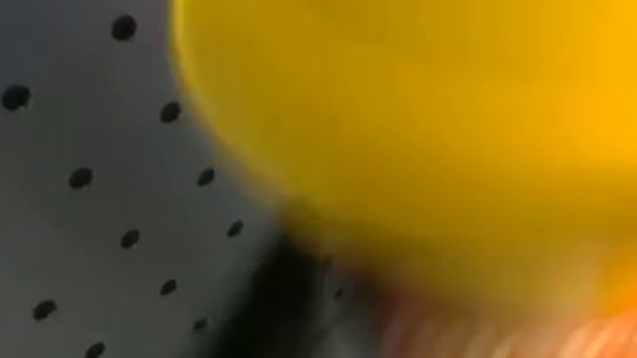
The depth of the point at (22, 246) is 0.19 meters.
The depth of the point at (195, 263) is 0.23 meters.
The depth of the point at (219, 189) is 0.22 meters.
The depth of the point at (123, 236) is 0.21 meters.
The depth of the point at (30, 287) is 0.19 meters.
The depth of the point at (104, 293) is 0.21 meters.
